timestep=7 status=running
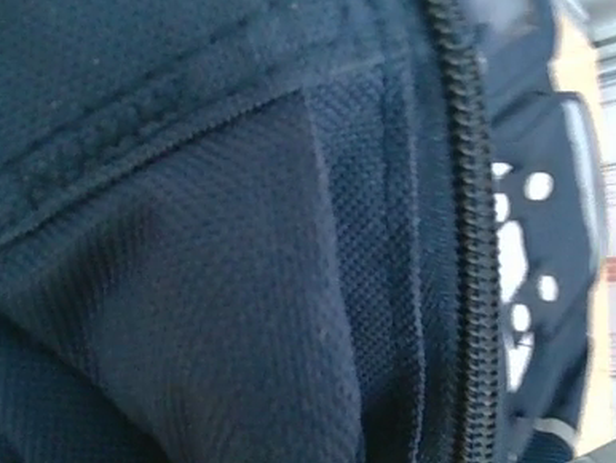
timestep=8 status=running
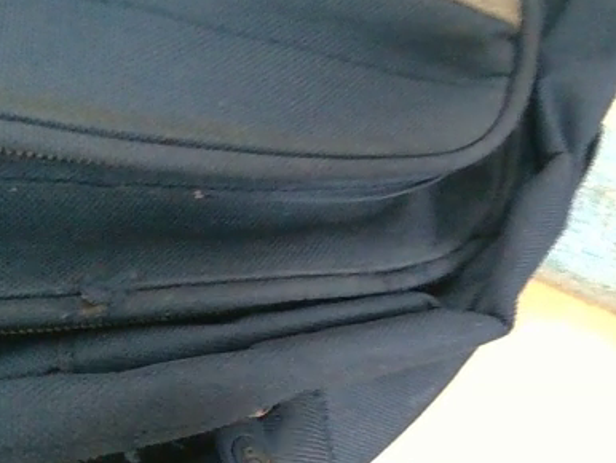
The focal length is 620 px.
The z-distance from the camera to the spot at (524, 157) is 18.0 centimetres.
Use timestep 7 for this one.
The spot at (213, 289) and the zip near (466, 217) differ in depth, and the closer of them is the spot at (213, 289).
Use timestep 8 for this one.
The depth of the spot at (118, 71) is 11.6 centimetres.
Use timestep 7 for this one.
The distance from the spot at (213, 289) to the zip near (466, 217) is 3.8 centimetres.
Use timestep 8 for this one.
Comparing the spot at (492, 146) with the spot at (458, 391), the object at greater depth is the spot at (458, 391).
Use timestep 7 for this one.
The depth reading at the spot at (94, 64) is 6.3 centimetres.
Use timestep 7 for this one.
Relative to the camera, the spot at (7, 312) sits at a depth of 6.5 centimetres.
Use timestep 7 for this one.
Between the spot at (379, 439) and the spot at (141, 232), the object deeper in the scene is the spot at (379, 439).
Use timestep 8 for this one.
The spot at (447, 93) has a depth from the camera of 15.4 centimetres.
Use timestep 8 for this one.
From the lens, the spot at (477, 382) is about 22.0 centimetres away.
